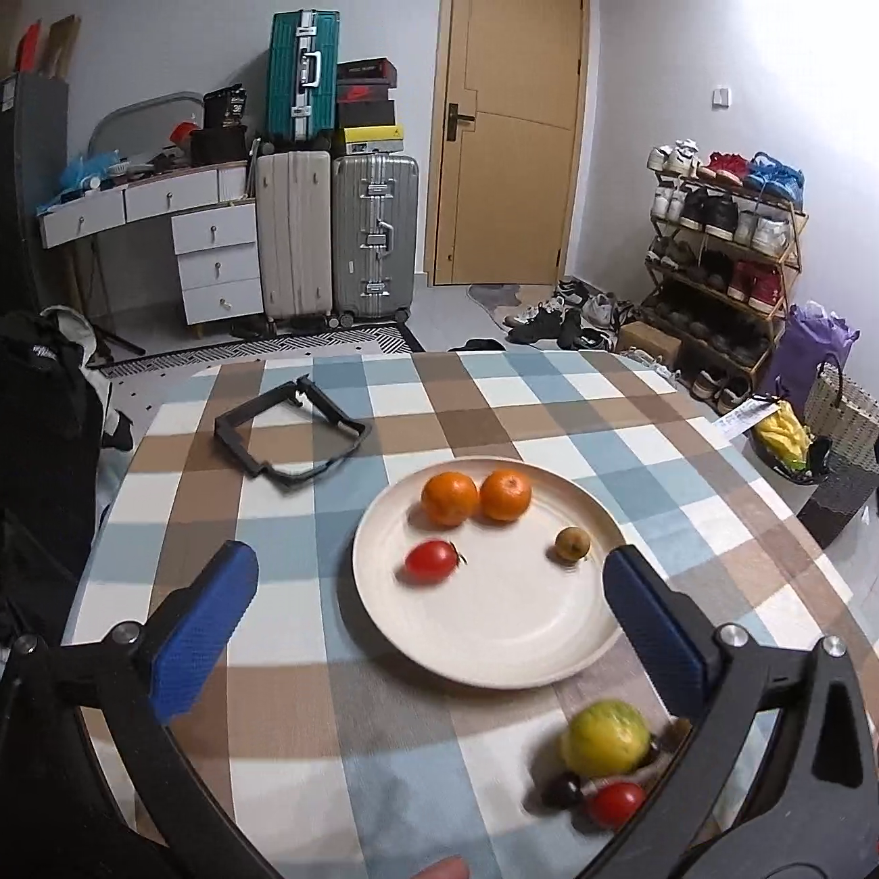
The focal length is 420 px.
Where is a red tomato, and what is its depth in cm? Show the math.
Location: (431, 560)
Opposite edges: (414, 578), (450, 543)
Size in pixels = sqrt((450 - 414)^2 + (578 - 543)^2) = 50 px
Actual size ≈ 3.8 cm
Distance = focal length * actual size / size in pixels = 420 * 3.8 / 50 = 31.9 cm
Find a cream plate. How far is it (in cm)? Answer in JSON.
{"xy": [514, 621], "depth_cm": 28.3}
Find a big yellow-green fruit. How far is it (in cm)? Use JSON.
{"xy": [608, 740], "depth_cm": 16.3}
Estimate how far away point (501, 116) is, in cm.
195.2
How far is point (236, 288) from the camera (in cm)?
169.8
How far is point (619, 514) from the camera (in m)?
0.38
